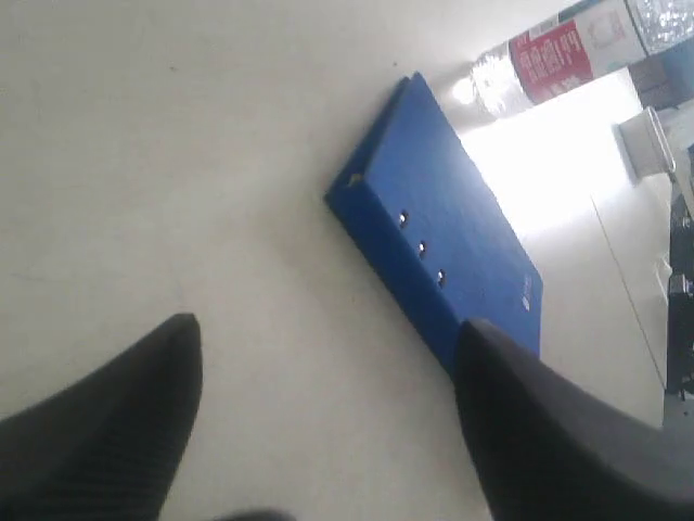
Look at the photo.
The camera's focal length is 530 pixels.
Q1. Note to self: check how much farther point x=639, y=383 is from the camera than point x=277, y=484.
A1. Roughly 17.2 in.

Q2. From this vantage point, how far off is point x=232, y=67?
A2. Roughly 8.9 in.

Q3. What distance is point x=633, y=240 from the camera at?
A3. Roughly 34.2 in.

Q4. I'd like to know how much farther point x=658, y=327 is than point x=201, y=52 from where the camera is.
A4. Roughly 23.8 in.

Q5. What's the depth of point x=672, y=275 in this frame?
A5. Roughly 43.0 in.

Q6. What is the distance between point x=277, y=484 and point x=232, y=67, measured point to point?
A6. Roughly 6.4 in.

